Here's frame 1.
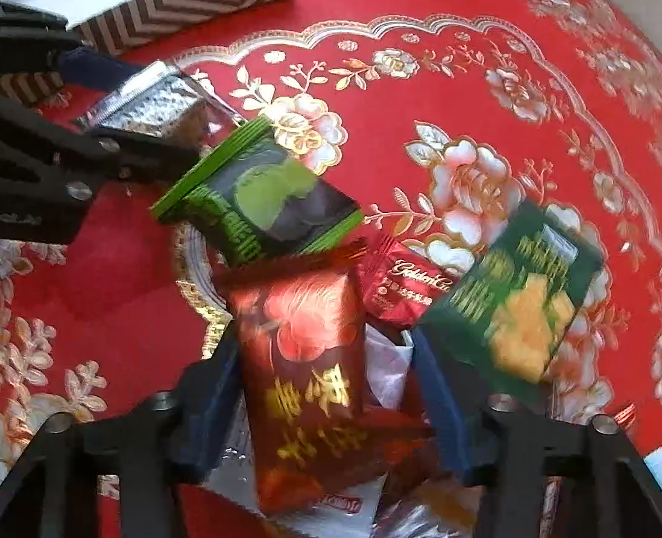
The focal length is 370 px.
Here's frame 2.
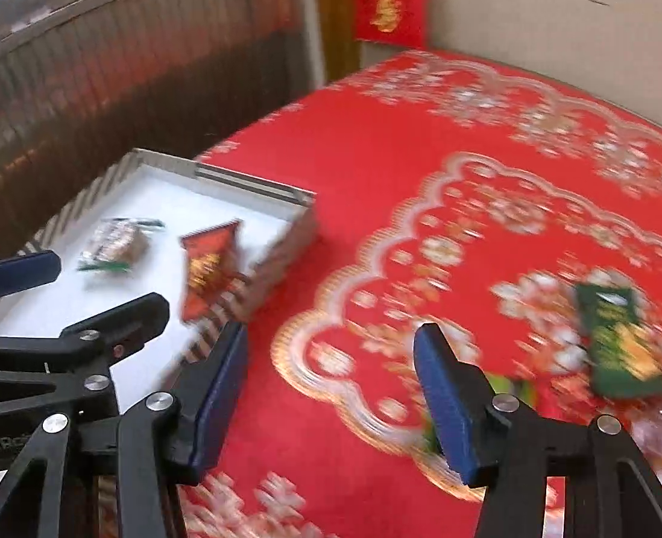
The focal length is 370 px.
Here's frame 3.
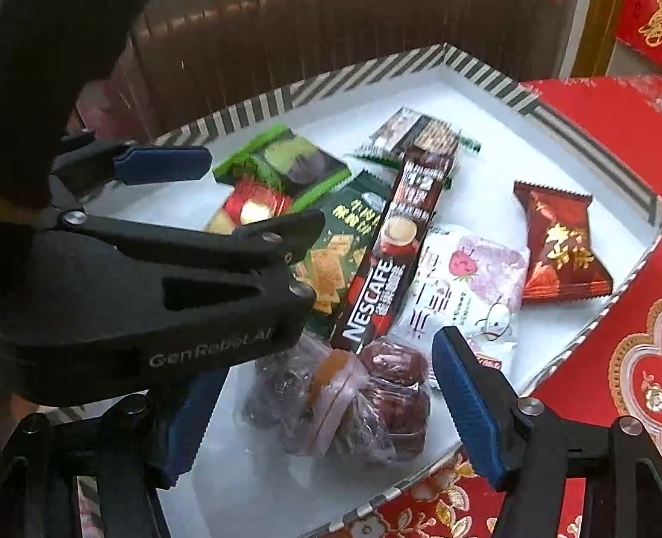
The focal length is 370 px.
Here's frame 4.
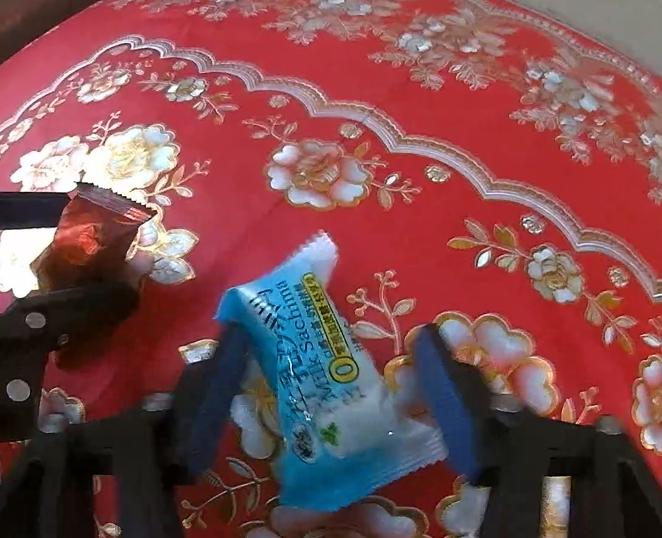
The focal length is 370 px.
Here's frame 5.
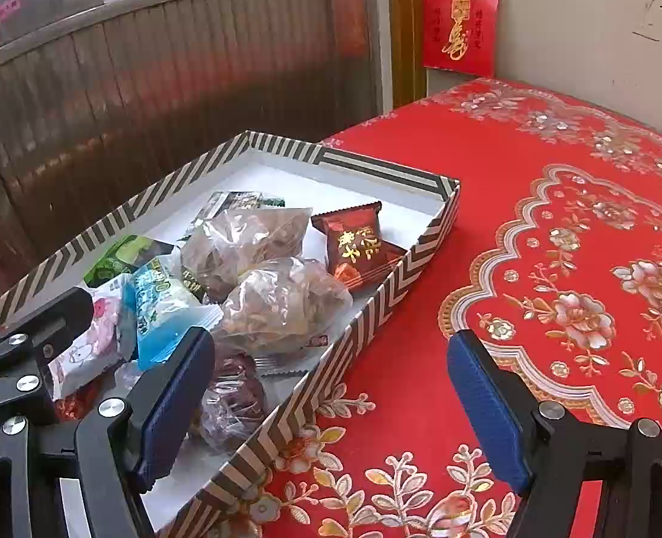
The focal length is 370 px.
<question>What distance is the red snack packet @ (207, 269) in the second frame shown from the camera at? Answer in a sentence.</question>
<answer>The red snack packet @ (207, 269) in the second frame shown lies at roughly 22.9cm from the camera.</answer>
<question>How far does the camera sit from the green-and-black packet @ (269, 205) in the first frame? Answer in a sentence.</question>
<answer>The green-and-black packet @ (269, 205) in the first frame has a depth from the camera of 12.3cm.</answer>
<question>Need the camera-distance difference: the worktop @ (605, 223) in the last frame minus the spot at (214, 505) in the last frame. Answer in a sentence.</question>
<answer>Relative to the camera, the worktop @ (605, 223) in the last frame is deeper than the spot at (214, 505) in the last frame by 13.4cm.</answer>
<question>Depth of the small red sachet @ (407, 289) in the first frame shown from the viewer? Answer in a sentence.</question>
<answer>From where the picture was taken, the small red sachet @ (407, 289) in the first frame shown is about 14.0cm away.</answer>
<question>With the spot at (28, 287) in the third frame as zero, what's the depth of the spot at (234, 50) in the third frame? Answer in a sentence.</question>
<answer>The additional distance from the camera to the spot at (234, 50) in the third frame, beyond the spot at (28, 287) in the third frame, is 32.8cm.</answer>
